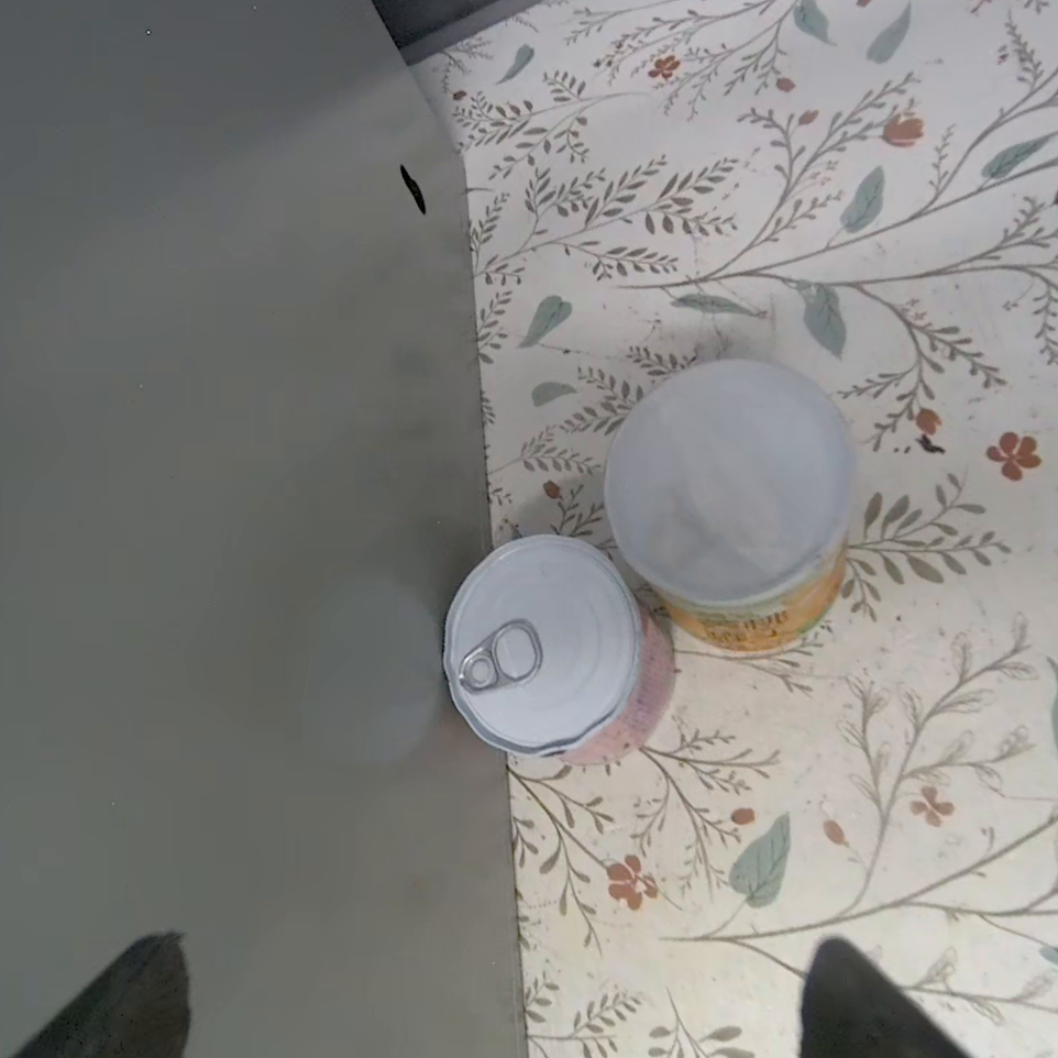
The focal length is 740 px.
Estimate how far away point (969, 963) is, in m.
0.240
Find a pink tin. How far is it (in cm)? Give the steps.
Position in the image: (543, 648)
Edge pixels: (480, 562), (605, 731)
Size in pixels = sqrt((605 - 480)^2 + (731 - 562)^2) = 210 px
True size ≈ 7.5 cm
Depth = focal length * true size / size in pixels = 740 * 7.5 / 210 = 26.4 cm
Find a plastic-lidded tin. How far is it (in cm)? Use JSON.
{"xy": [733, 488], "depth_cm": 22.7}
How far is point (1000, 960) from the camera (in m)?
0.237
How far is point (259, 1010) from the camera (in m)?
0.163
